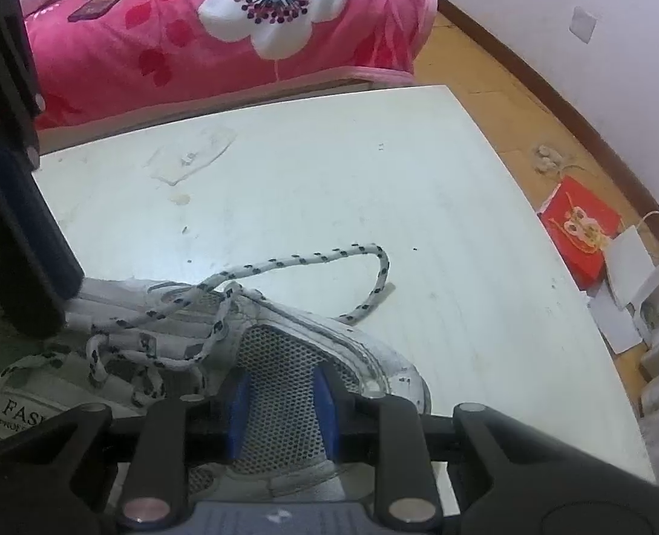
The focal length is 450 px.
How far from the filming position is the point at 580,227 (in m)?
0.932

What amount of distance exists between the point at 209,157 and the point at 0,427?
228 millimetres

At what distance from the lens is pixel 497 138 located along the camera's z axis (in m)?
1.197

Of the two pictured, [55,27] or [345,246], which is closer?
[345,246]

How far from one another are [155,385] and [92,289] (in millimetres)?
40

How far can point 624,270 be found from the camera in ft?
2.942

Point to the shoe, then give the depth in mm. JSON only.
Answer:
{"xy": [163, 358], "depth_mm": 139}

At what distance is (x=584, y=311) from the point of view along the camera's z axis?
0.236 metres

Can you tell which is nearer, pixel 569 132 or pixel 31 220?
pixel 31 220

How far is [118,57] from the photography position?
618mm

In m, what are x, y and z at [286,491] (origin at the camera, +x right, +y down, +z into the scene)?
(-0.012, 0.072, 0.133)

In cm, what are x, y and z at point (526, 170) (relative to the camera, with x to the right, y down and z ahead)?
(53.4, -26.0, 112.5)

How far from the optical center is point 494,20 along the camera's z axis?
1402 mm

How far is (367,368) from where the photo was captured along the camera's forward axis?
0.156m

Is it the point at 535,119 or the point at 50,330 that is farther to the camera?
the point at 535,119

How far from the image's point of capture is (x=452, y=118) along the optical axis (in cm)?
32.6

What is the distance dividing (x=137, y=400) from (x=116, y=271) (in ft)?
0.442

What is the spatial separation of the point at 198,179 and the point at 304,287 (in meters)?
0.108
